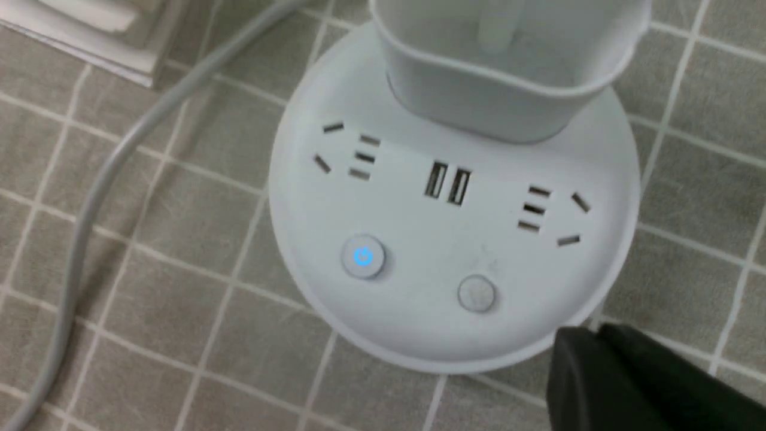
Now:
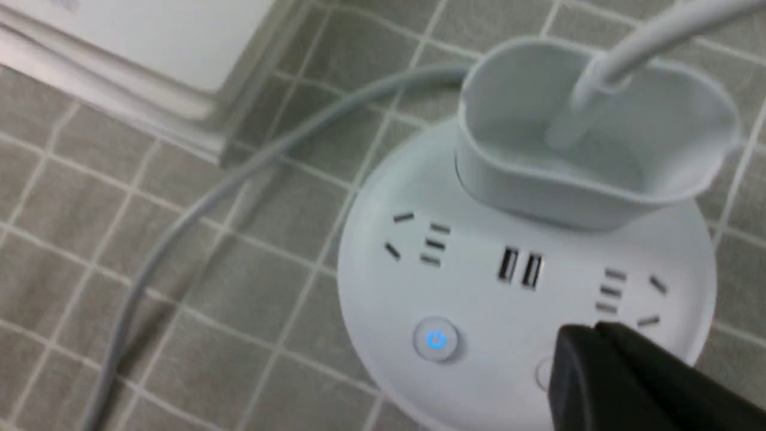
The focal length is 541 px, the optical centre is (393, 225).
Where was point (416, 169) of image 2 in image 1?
[350, 71]
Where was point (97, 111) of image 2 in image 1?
[20, 33]
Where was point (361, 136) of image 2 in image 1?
[297, 45]
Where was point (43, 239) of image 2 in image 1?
out of view
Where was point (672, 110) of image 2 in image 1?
out of view
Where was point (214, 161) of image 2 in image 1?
[147, 84]
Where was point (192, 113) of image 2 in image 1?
[113, 25]
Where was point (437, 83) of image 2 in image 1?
out of view
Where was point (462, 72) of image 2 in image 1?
out of view
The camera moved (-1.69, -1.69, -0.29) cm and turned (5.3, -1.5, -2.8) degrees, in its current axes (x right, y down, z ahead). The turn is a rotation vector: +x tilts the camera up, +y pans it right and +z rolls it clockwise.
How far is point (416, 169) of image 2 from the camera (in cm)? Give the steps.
Match in image 1: (350, 71)
Lens distortion: small
Without the rotation = (350, 71) rotated by (-5.3, 1.5, 2.8) degrees = (371, 123)
Shift in y = 123 - 169 = -46 px
Pixels from centre = 123 - 225 = -102 px
Depth = (focal length * move down - pixels from centre * move ahead) / shift = (541 * (-1.69) - (-102) * (-0.29)) / (-46) = (-914.29 - 29.58) / (-46) = -943.87 / (-46) = 20.5 cm
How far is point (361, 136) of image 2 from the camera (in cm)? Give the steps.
Match in image 1: (297, 45)
Lens distortion: small
Without the rotation = (297, 45) rotated by (-5.3, 1.5, 2.8) degrees = (321, 96)
Shift in x = 321 - 361 = -40 px
Pixels from centre = 321 - 393 = -72 px
Depth = (focal length * move right - pixels from centre * move ahead) / shift = (541 * (-1.69) - (-72) * (-0.29)) / (-40) = (-914.29 - 20.88) / (-40) = -935.17 / (-40) = 23.4 cm
